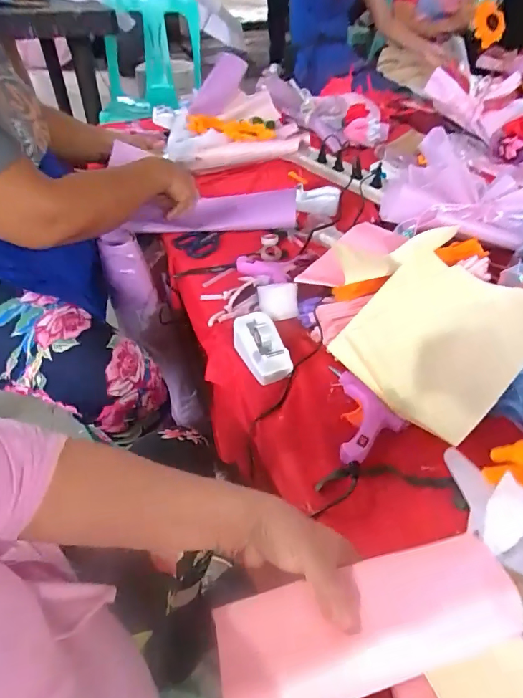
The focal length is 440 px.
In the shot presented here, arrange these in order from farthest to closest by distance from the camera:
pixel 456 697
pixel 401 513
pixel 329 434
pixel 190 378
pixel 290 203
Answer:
pixel 190 378
pixel 290 203
pixel 329 434
pixel 401 513
pixel 456 697

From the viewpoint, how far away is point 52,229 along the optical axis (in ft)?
2.02

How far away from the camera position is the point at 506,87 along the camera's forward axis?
1.18m

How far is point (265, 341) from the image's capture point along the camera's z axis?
1.956 feet

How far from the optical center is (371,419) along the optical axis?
519 mm

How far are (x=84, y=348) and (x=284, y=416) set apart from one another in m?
0.32

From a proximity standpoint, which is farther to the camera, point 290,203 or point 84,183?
point 290,203

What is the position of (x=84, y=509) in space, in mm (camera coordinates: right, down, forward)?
(-135, 123, 334)

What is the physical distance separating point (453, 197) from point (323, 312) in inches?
13.18

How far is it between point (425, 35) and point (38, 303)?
6.581 ft

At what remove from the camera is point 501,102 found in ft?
3.94

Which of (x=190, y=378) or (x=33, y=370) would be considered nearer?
(x=33, y=370)

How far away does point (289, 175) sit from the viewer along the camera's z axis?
3.441 feet

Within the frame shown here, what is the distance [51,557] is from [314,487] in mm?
263

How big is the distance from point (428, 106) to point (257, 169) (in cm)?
80.3

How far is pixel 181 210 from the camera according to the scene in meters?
0.83

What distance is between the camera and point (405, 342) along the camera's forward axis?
0.56 meters

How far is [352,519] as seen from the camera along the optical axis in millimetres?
444

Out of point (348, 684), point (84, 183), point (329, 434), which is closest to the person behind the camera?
point (348, 684)

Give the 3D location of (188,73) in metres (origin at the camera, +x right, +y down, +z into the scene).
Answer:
(-0.362, -1.358, 2.146)

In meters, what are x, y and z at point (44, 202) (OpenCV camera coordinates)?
(-0.289, -0.195, 0.580)

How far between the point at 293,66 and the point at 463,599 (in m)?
1.96

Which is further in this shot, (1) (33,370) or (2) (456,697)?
(1) (33,370)
